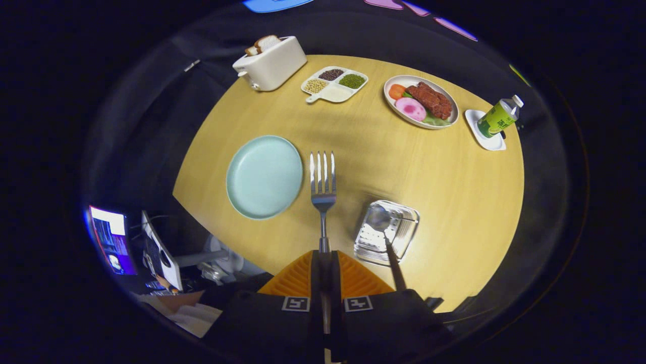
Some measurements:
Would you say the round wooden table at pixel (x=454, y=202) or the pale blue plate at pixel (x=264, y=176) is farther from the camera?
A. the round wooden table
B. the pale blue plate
B. the pale blue plate
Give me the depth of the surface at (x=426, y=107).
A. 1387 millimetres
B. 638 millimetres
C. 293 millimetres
C. 293 millimetres
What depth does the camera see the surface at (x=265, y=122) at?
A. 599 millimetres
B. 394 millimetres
B. 394 millimetres
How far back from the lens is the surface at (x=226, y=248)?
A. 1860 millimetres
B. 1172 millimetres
B. 1172 millimetres
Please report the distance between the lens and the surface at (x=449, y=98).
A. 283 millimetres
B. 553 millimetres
A. 283 millimetres
